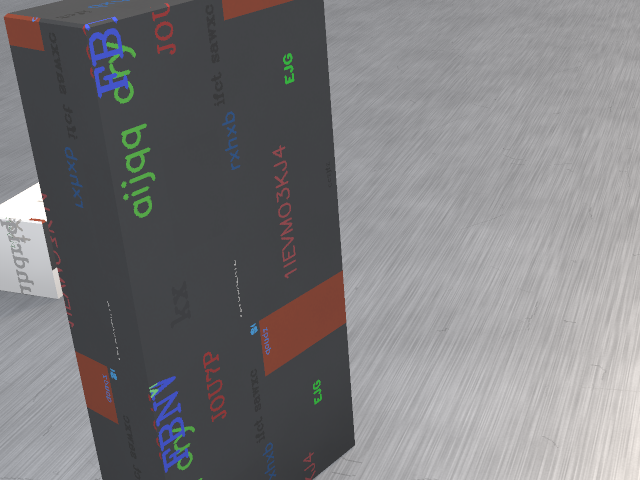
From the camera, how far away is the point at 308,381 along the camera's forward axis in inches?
12.66

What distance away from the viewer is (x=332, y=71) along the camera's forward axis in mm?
839

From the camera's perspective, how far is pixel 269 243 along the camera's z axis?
29.0 centimetres

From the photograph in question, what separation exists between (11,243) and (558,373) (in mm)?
272

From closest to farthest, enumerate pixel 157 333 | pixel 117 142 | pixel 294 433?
pixel 117 142 → pixel 157 333 → pixel 294 433

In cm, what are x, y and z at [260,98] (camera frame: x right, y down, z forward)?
(-1.7, -4.1, 27.3)

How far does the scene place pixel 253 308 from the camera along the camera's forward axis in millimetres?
291

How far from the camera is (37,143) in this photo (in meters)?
0.26

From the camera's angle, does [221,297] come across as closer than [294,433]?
Yes

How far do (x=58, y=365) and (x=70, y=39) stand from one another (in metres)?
0.23

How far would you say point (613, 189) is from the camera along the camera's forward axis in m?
0.55

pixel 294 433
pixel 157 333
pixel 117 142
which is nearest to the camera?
pixel 117 142

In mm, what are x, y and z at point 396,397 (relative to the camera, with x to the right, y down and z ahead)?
(31, 63, 380)

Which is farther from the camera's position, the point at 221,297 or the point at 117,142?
the point at 221,297

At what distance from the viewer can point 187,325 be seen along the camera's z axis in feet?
0.89

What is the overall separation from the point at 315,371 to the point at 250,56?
0.373 feet

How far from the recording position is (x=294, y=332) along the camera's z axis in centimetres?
30.9

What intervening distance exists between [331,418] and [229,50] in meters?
0.14

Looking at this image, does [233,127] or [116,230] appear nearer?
[116,230]

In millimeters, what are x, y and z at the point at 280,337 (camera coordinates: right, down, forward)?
(-13, 31, 305)

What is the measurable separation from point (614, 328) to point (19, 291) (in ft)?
0.96

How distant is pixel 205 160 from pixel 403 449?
14.7 cm

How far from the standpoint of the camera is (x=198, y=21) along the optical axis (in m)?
0.25
